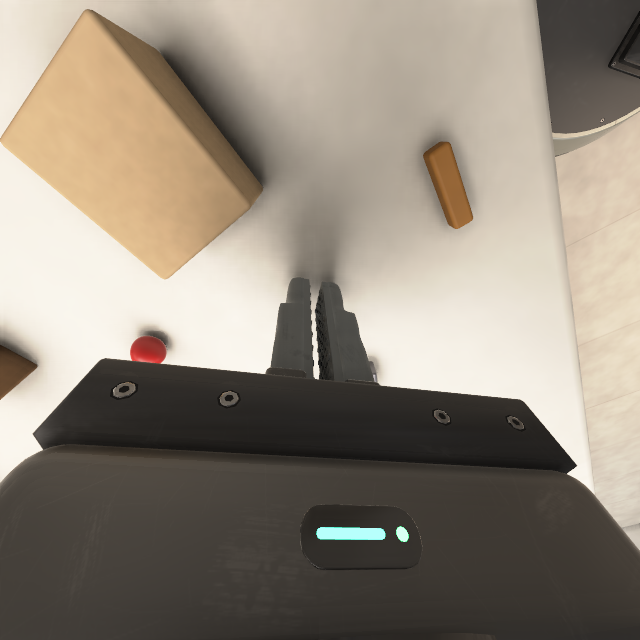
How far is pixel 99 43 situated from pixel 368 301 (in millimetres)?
146

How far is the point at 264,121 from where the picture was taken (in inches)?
4.50

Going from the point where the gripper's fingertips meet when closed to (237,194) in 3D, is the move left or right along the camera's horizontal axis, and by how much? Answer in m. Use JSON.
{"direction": "left", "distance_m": 0.025}

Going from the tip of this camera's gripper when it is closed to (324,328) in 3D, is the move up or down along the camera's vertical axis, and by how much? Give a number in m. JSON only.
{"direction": "down", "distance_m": 0.018}

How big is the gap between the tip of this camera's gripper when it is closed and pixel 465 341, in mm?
119

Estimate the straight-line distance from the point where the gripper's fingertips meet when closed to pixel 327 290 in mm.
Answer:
16

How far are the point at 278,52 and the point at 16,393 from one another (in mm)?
275

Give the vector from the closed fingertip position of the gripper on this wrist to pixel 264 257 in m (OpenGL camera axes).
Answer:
(-0.027, 0.021, 0.004)

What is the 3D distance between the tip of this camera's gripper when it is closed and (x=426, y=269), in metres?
0.07

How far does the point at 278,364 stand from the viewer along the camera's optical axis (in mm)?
87

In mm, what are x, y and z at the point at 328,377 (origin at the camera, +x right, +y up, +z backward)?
(3, -21, -96)

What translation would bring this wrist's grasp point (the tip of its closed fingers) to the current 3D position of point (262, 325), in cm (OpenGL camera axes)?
(-3.3, -1.8, -2.2)

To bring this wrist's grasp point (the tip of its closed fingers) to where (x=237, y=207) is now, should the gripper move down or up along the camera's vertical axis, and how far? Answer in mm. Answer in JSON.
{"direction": "up", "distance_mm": 26}

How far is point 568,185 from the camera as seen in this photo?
0.87m

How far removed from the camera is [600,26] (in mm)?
483

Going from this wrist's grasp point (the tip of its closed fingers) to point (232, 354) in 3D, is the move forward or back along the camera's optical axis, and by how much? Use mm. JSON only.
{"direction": "forward", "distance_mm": 34}

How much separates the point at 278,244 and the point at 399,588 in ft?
0.45

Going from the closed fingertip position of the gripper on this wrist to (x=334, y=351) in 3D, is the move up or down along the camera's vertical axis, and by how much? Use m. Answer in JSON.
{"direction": "down", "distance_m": 0.026}

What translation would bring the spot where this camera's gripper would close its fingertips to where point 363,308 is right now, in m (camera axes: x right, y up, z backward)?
(0.032, -0.007, -0.019)

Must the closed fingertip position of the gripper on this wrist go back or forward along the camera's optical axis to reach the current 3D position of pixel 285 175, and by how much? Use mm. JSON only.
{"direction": "back", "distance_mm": 26}
